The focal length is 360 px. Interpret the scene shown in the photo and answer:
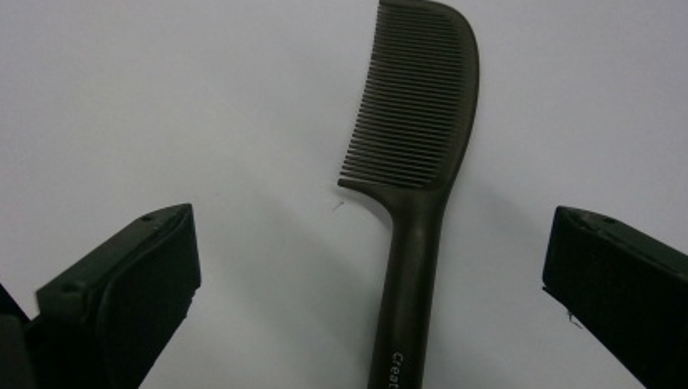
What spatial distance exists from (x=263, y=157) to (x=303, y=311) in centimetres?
7.0

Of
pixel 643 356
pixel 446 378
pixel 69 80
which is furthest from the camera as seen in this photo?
pixel 69 80

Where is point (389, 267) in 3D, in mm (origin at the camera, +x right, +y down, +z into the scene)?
(18, 29, 142)

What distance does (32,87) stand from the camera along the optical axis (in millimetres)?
175

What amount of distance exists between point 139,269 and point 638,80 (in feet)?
0.742

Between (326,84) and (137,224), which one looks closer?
(137,224)

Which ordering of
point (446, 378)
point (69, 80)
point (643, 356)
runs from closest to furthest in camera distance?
1. point (643, 356)
2. point (446, 378)
3. point (69, 80)

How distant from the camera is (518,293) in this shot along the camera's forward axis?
151 mm

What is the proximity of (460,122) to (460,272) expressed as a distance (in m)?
0.066

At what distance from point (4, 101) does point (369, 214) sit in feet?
0.606

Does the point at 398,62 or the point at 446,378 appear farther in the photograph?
the point at 398,62

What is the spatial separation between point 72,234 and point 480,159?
0.605 feet

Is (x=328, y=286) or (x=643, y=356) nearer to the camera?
(x=643, y=356)

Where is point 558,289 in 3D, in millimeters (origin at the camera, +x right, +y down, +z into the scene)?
(52, 23, 88)

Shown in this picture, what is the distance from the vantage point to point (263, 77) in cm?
17.8

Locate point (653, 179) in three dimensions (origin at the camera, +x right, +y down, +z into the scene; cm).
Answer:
(14.1, -0.7, 16.5)

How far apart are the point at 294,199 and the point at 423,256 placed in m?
0.060

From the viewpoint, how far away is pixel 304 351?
14.4cm

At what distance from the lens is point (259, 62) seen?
0.180 meters

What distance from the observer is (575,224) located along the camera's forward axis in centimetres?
8.2

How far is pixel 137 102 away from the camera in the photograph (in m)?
0.173

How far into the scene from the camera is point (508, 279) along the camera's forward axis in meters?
0.153

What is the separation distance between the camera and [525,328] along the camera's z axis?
0.148 metres
